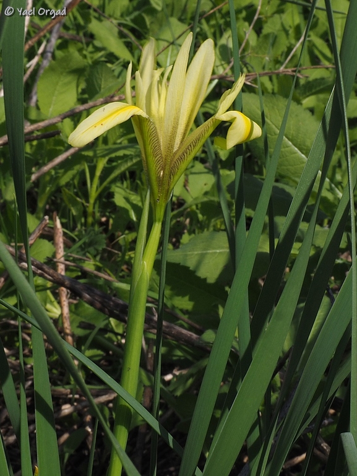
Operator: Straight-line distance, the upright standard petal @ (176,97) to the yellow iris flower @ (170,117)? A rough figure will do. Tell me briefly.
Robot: 8 mm or so.
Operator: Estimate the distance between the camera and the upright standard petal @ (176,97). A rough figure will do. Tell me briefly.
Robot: Estimated at 291 mm.
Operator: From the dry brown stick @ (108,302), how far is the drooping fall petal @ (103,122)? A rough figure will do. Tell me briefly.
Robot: Around 149 mm, point to point.
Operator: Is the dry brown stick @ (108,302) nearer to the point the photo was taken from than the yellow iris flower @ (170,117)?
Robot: No.
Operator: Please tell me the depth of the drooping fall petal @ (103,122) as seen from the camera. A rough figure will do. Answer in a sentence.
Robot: I'd estimate 268 mm.
